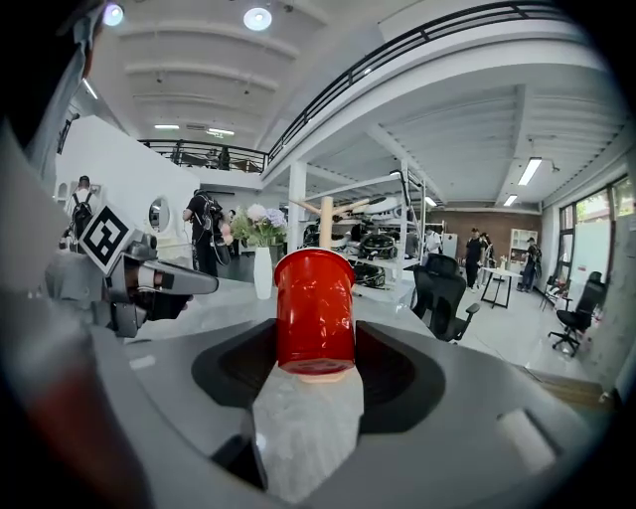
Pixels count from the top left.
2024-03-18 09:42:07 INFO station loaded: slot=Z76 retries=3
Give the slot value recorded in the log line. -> Z76
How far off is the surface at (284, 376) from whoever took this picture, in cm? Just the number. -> 23.7
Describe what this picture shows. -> A wide-angle view from a gripper shows a cup held in front of it, with flowers in a vase, office chairs, shelving and several people in a large, bright room with a balcony.
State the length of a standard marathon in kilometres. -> About 42.2 kilometres
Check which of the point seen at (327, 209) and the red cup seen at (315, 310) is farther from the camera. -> point seen at (327, 209)
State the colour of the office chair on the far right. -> The office chair on the far right is black.
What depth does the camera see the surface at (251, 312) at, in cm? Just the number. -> 46.4
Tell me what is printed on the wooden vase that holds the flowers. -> The vase holding the flowers is white and doesn't look wooden, and no print can be seen on it.
